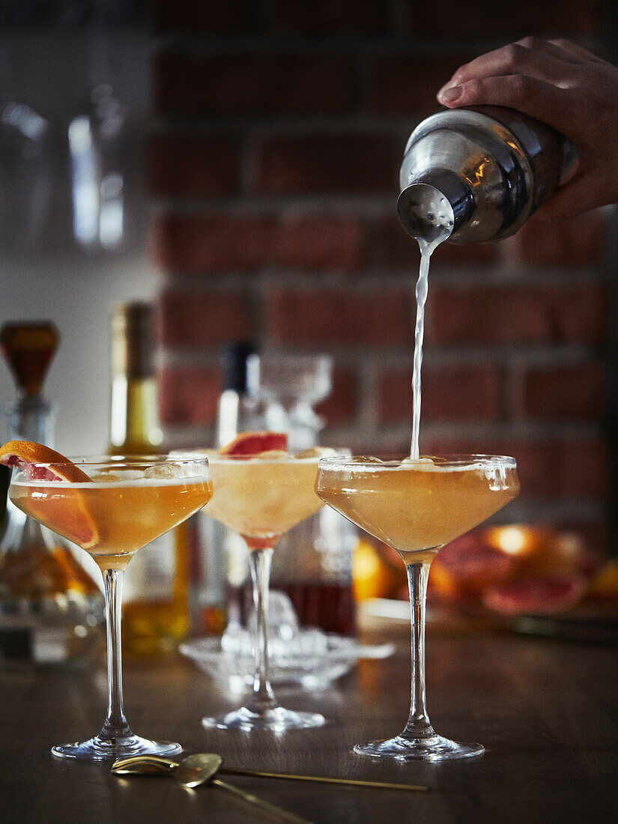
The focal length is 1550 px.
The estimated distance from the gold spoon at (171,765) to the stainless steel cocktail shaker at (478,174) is 1.3 feet.
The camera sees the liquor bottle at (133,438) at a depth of 3.9 feet.
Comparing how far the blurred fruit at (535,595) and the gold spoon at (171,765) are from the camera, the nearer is the gold spoon.
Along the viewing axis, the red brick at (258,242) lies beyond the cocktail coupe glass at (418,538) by 2.3 feet.
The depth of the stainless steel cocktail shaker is 3.0 feet.
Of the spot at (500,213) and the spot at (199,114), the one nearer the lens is the spot at (500,213).
